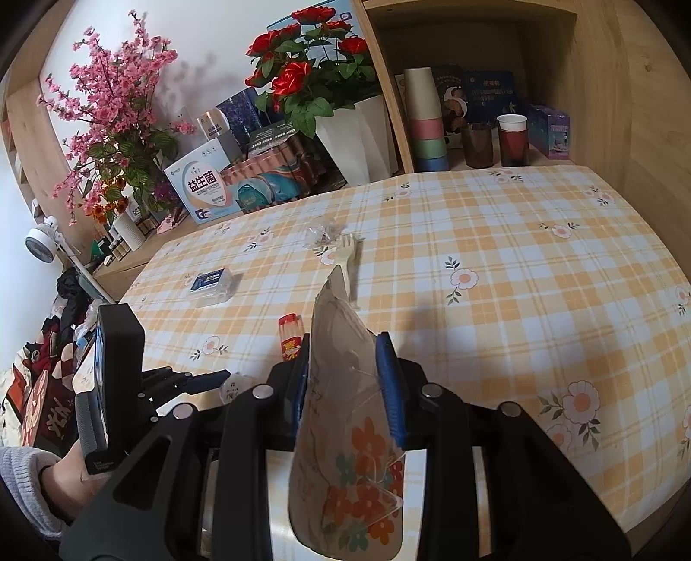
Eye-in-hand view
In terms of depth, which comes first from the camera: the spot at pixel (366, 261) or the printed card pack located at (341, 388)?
the printed card pack located at (341, 388)
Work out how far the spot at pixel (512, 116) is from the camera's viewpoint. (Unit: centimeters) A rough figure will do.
~40 centimeters
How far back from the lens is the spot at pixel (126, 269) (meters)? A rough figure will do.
~0.95 meters
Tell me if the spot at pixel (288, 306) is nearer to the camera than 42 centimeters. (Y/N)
Y
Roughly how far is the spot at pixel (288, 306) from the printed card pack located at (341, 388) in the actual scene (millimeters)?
~242 millimeters
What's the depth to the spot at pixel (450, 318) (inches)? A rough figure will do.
~9 inches
